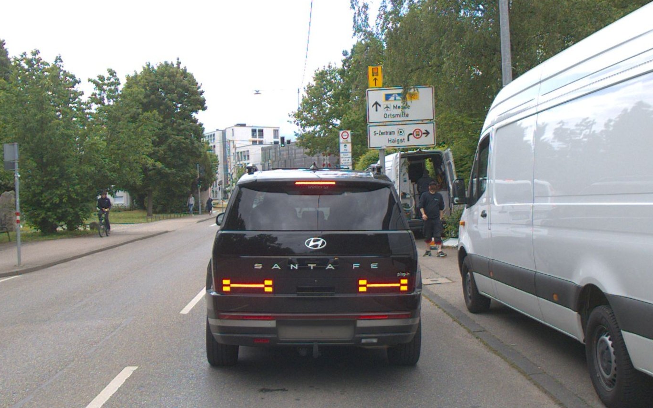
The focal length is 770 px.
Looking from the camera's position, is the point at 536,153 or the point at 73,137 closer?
the point at 536,153

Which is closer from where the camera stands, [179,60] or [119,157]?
[119,157]

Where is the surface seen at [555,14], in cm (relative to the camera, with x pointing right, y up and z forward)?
(551, 436, 1852)

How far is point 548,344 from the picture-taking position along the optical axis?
296 inches

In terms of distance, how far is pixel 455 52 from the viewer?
19786 mm

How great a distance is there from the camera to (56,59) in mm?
31236

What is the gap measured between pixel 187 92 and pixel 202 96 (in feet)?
4.27

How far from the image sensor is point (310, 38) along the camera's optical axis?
2416cm

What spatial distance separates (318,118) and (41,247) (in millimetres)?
38756

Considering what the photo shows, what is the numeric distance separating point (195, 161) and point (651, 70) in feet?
222

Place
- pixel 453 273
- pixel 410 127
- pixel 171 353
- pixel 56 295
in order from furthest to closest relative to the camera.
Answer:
pixel 410 127 > pixel 453 273 > pixel 56 295 > pixel 171 353

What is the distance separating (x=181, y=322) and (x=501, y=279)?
12.3 feet

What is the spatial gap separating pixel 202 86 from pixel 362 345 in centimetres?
5567

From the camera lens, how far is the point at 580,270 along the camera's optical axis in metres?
5.92

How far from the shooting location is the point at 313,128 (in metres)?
63.4

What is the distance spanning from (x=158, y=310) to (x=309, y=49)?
17.4m

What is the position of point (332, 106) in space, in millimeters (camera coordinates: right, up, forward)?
(473, 7703, 63775)

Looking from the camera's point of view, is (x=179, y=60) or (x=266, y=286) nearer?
(x=266, y=286)

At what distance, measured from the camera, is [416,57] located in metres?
22.3

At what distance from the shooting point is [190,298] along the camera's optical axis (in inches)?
448

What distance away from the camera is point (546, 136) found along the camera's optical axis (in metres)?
6.71

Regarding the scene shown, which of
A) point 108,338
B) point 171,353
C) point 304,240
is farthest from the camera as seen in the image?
point 108,338

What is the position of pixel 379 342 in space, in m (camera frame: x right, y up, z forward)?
(0.41, -1.03, 6.04)
